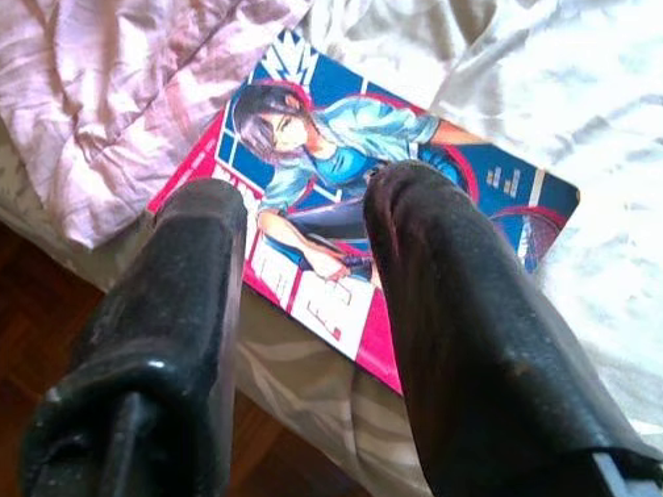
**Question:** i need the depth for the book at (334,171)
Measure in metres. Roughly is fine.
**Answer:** 0.32 metres

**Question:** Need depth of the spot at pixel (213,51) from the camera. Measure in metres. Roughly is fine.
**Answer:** 0.34 metres

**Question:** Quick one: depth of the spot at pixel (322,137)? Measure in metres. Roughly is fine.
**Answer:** 0.33 metres

